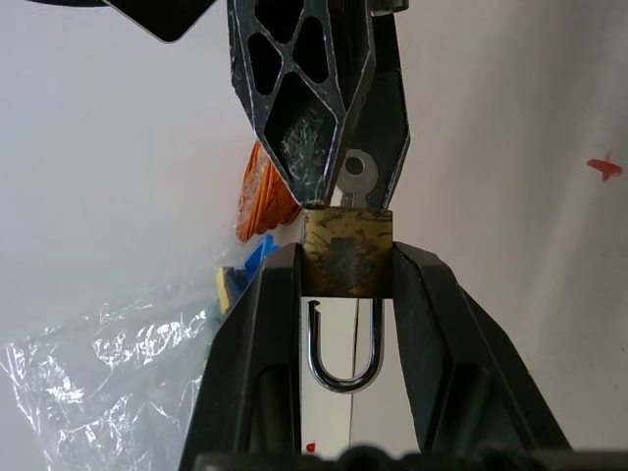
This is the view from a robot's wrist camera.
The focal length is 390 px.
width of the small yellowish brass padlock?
2.2 cm

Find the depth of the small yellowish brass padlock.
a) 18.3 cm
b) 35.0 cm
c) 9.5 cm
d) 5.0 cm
c

